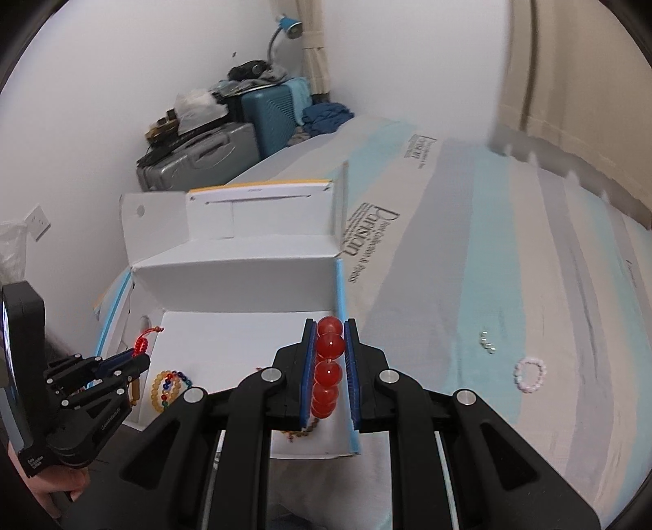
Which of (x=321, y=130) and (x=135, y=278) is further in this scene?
(x=321, y=130)

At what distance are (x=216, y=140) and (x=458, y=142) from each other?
97.1 cm

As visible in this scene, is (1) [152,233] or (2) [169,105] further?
(2) [169,105]

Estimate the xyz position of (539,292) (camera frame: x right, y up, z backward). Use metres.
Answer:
(0.447, -0.058, -0.407)

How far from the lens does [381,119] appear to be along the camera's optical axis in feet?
3.396

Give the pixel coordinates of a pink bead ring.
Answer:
(528, 375)

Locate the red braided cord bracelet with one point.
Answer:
(142, 341)

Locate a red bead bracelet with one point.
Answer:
(327, 367)

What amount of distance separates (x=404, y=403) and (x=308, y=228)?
1.623 ft

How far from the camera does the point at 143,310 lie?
330 mm

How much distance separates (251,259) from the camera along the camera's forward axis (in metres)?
0.315

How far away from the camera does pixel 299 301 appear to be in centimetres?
38.0

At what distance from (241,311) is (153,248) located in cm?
20.6

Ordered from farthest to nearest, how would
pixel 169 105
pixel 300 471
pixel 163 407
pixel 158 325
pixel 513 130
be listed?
pixel 513 130, pixel 169 105, pixel 158 325, pixel 163 407, pixel 300 471

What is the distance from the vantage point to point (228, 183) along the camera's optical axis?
0.794 metres

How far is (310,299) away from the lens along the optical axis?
0.375 m

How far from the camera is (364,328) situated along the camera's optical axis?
37.6 cm

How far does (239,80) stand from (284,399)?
1.146 meters

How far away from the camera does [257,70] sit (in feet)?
2.601

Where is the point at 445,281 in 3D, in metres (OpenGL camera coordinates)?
(0.211, -0.029, -0.441)
